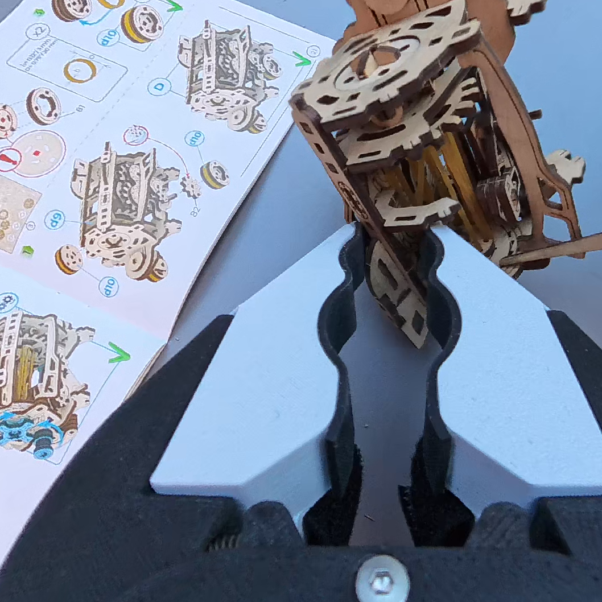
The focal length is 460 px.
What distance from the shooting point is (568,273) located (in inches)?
6.64

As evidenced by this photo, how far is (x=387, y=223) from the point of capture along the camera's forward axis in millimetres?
121

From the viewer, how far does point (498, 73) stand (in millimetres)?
105

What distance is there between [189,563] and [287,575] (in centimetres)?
1.1

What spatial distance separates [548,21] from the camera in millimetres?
190

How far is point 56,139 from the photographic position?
21.1cm

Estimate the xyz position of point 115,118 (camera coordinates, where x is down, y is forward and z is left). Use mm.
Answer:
(-79, 211, 75)

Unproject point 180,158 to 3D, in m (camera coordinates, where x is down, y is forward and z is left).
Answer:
(-0.061, 0.202, 0.047)

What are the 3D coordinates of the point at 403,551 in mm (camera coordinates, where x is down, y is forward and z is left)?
(29, 54, -13)

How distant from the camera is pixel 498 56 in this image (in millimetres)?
112

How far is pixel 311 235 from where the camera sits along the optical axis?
0.191 meters

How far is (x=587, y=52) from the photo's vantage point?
184 mm

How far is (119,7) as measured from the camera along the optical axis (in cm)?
22.6
